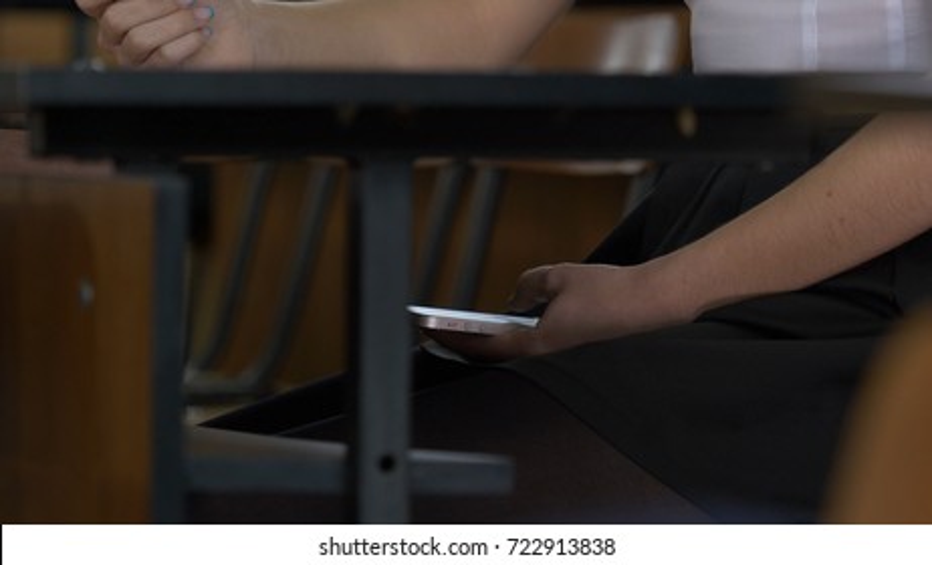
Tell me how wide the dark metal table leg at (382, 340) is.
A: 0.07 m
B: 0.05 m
B
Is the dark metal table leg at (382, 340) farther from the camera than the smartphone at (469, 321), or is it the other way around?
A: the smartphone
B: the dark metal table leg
A
